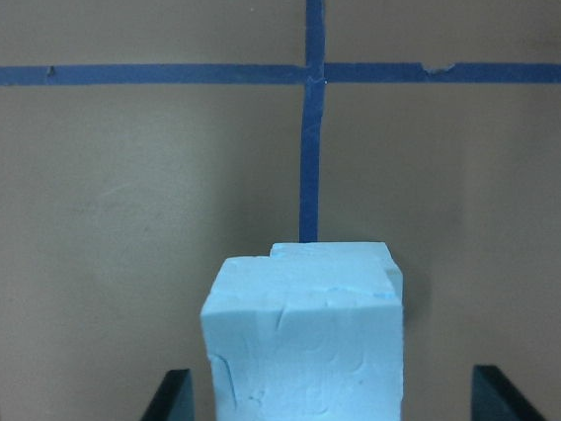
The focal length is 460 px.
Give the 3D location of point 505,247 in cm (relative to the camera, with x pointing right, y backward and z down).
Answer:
(12.1, -24.3, 2.0)

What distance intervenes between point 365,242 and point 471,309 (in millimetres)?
70

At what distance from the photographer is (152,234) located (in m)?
0.26

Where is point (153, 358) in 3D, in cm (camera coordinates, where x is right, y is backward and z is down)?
(-7.4, -27.1, 8.7)

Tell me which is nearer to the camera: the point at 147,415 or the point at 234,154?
the point at 147,415

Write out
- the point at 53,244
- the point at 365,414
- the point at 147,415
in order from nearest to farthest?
the point at 147,415
the point at 365,414
the point at 53,244

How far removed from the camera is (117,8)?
0.24m

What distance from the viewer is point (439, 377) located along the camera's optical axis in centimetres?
25.9

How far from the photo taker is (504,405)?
119 millimetres

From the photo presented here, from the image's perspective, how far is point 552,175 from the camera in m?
0.23

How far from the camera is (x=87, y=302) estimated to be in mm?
267

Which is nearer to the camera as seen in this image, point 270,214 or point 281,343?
point 281,343

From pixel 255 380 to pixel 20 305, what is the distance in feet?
0.62

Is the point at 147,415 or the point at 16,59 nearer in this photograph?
the point at 147,415

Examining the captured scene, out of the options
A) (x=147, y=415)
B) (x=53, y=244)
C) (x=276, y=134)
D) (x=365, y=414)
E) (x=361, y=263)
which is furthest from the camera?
(x=53, y=244)

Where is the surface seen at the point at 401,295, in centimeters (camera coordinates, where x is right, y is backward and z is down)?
(6.6, -24.8, 4.7)

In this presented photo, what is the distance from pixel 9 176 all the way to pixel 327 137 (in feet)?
0.58

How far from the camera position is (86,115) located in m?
0.25

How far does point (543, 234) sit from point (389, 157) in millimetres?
92

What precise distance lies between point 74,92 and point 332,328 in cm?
19.1

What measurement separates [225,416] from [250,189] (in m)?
0.12

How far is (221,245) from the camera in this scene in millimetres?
255

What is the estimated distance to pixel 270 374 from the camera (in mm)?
147
